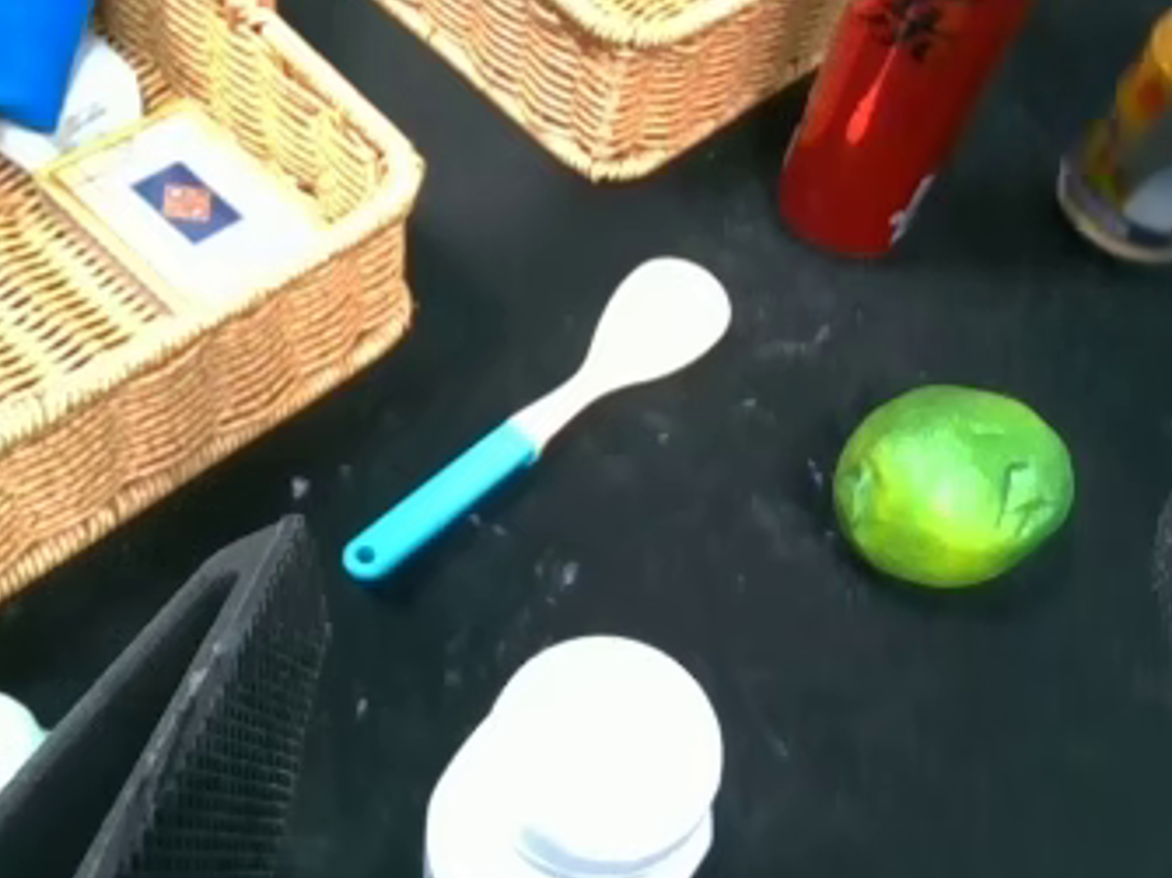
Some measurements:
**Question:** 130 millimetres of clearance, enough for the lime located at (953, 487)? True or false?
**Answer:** true

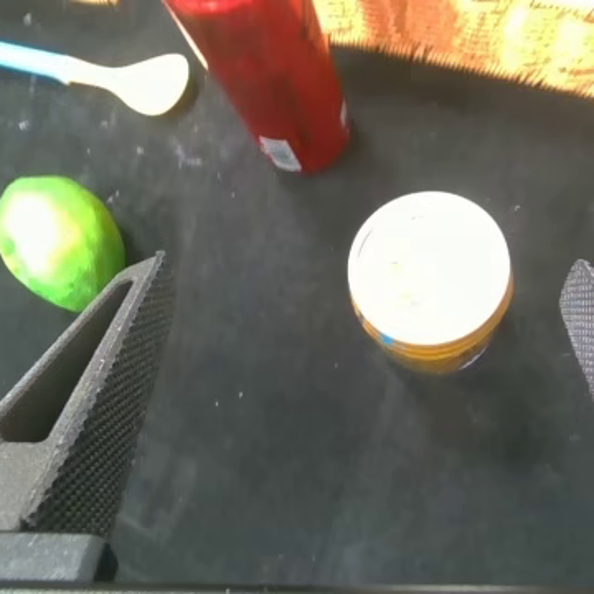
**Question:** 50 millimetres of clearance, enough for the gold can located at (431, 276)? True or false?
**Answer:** false

